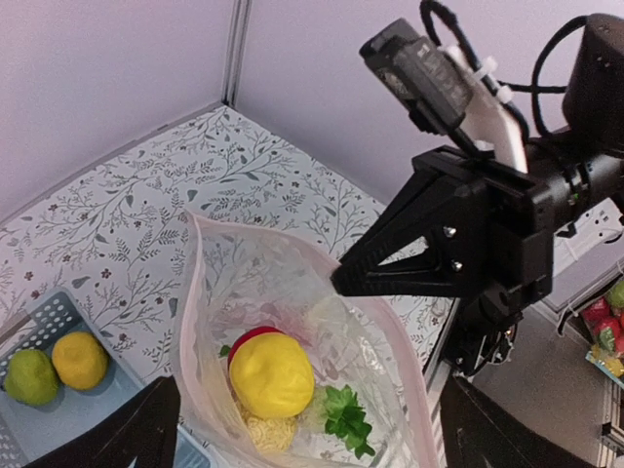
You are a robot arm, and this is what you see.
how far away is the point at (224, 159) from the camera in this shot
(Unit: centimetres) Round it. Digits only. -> 67
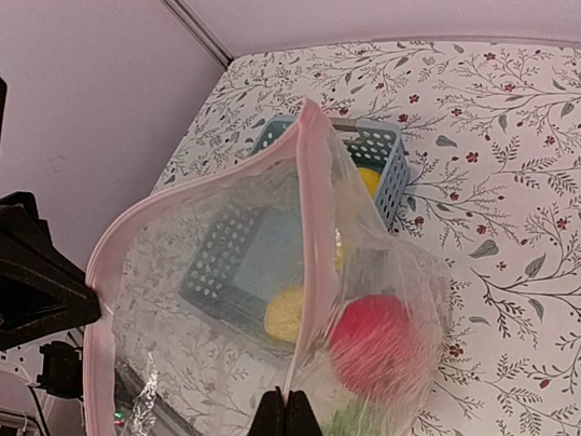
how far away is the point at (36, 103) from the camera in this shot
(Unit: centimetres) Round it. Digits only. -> 57
